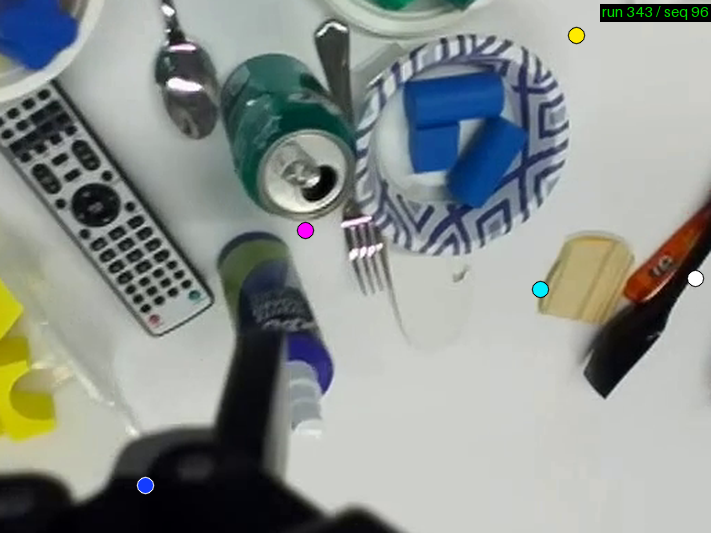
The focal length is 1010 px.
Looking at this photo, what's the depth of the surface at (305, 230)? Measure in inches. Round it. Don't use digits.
Twenty-seven inches.

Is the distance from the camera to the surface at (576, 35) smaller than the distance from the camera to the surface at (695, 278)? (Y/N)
Y.

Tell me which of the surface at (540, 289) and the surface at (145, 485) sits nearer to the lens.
The surface at (145, 485).

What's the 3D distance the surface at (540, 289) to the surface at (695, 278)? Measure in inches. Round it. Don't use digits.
Five inches.

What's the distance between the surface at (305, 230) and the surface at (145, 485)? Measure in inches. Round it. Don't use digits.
Twenty-three inches.

